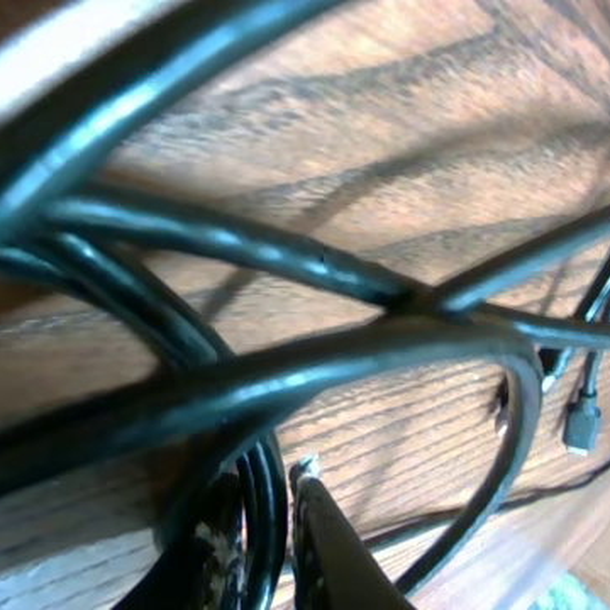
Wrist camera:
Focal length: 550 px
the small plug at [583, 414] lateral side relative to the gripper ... Right
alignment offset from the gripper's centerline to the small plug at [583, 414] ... Right: 13.6cm, down: 7.4cm
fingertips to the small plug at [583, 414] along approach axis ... 12.2cm
